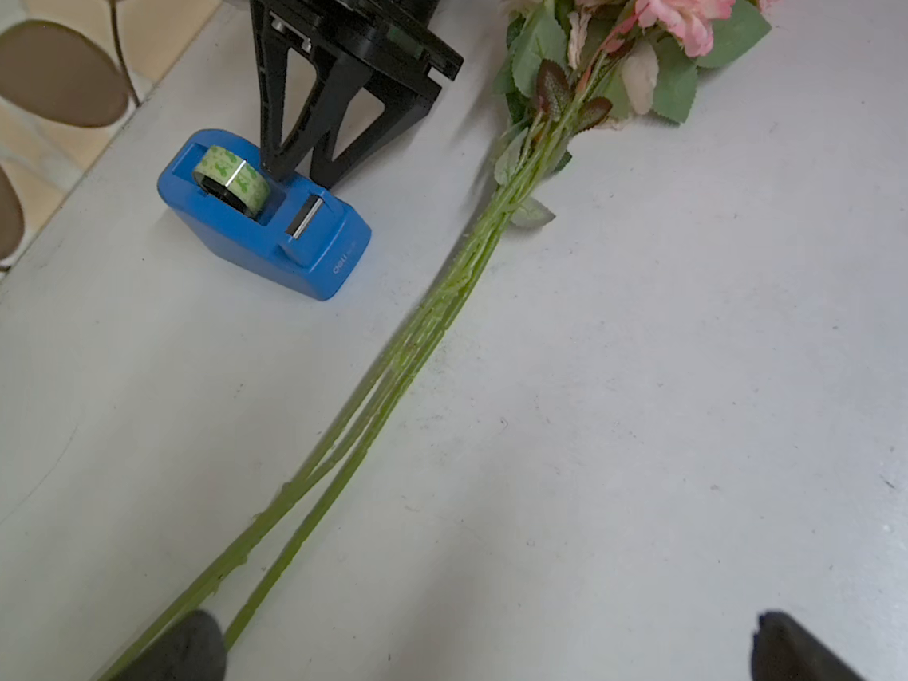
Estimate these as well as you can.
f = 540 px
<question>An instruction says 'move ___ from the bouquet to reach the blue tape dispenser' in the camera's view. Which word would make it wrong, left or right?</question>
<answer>right</answer>
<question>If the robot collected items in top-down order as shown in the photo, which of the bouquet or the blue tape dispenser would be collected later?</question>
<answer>the blue tape dispenser</answer>
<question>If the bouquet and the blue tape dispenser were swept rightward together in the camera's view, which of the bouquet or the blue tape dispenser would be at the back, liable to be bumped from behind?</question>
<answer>the blue tape dispenser</answer>
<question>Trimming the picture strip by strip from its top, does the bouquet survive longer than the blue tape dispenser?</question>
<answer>no</answer>
